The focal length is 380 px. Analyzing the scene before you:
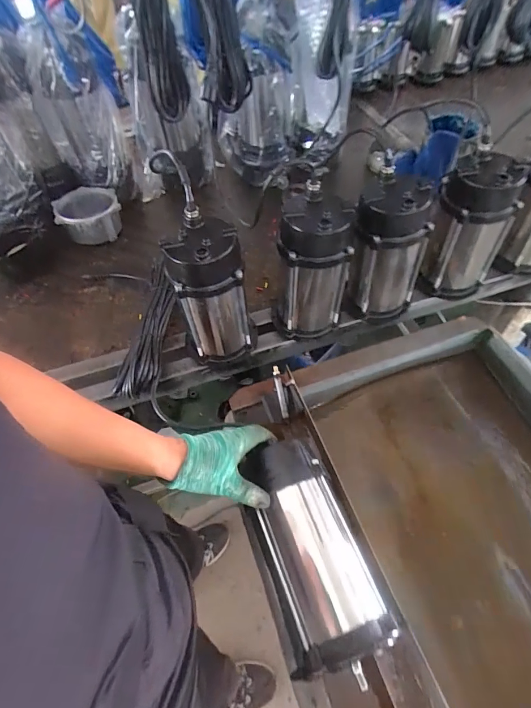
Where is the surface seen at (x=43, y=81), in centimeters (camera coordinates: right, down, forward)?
(-49.4, -60.6, 84.5)

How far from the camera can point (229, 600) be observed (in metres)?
1.25

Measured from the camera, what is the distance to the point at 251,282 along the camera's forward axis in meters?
0.85

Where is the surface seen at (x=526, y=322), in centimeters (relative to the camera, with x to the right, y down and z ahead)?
(68.9, -8.3, 100.4)

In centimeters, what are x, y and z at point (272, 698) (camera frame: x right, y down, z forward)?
(1.8, 96.0, 106.1)

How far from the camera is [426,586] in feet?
2.24

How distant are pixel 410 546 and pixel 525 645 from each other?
21.1 centimetres

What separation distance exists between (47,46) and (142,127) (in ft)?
0.85

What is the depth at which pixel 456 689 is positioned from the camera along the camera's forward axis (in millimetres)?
627

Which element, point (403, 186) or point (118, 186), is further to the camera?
point (118, 186)

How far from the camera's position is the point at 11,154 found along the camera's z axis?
926 mm

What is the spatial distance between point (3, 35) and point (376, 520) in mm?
1272

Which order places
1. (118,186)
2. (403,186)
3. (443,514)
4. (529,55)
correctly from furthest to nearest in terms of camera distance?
1. (529,55)
2. (118,186)
3. (443,514)
4. (403,186)

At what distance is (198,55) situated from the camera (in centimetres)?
90.8

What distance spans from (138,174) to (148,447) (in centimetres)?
94.4

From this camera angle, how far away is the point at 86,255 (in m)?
0.95

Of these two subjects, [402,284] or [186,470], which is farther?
[402,284]

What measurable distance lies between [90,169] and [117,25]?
12.89 inches

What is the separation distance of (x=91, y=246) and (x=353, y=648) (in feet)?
3.15

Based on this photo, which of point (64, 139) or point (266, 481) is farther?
point (64, 139)

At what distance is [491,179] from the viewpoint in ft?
2.13

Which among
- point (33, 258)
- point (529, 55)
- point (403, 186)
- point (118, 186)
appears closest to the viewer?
point (403, 186)

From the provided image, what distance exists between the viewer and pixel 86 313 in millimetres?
860
